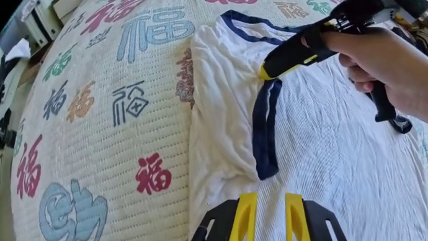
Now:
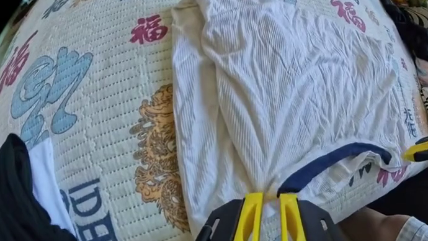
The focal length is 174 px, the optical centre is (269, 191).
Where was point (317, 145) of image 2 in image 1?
out of view
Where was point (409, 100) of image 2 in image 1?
out of view
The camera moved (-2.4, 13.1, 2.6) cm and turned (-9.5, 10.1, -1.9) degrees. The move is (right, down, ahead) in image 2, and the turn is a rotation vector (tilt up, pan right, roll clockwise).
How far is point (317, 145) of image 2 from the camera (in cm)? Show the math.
Same point in image 1: out of view, so can't triangulate
Estimated depth ≈ 21.9 cm
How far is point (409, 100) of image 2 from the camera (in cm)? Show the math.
Same point in image 1: out of view, so can't triangulate
Estimated depth ≈ 36.2 cm
